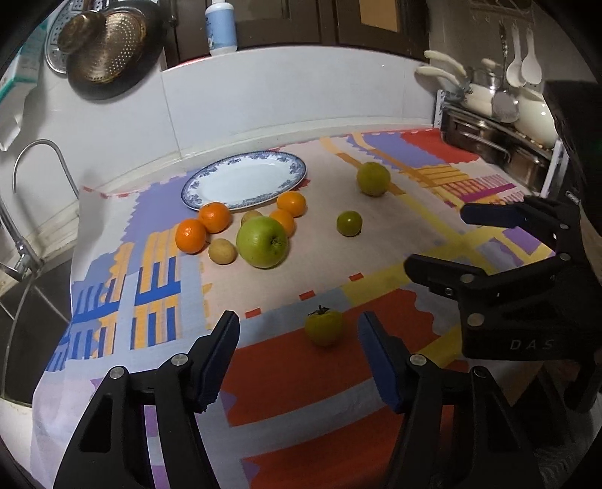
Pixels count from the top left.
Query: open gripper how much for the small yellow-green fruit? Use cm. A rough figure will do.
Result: 3 cm
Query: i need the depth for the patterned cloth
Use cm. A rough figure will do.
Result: 15 cm
